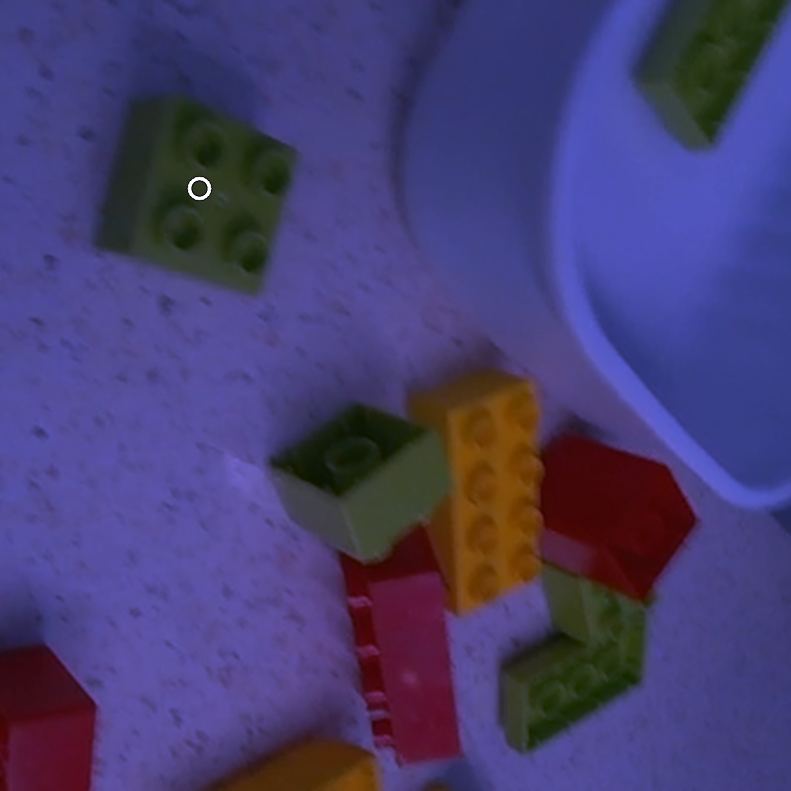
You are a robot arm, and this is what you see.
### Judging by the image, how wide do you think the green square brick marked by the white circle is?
0.035 meters.

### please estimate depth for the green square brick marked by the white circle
0.177 meters.

